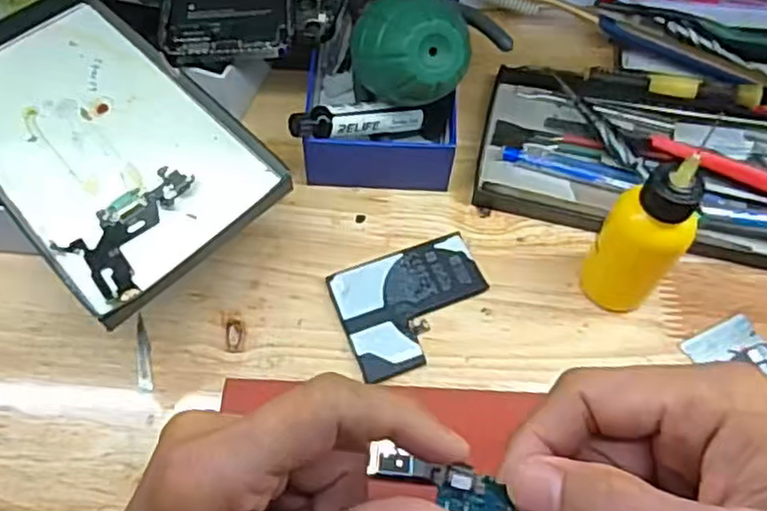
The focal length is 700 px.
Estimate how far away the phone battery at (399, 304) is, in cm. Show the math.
Edges: (344, 333), (484, 276)
Actual size ~ 7.7 cm
Size in the image = sqrt((484 - 344)**2 + (333 - 276)**2) = 151 px
Depth = focal length * actual size / size in the image = 700 * 7.7 / 151 = 35.7 cm
